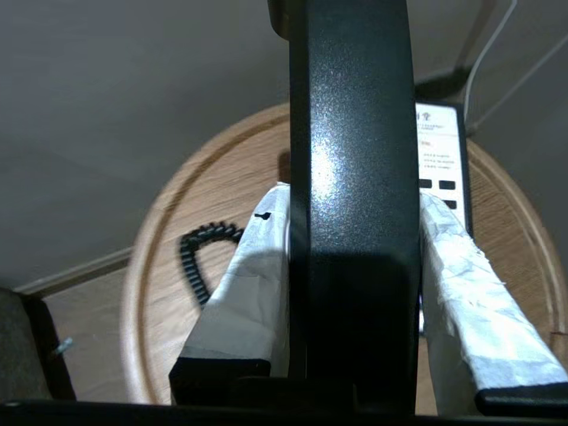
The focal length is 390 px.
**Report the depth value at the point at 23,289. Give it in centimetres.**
The point at 23,289 sits about 82 centimetres away.

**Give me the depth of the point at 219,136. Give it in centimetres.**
The point at 219,136 sits about 37 centimetres away.

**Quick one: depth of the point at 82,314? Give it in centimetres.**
The depth is 91 centimetres.

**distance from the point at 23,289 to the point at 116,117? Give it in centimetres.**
Estimated: 58 centimetres.

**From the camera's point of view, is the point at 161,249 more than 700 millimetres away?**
no

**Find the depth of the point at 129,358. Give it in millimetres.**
Roughly 308 millimetres from the viewpoint.

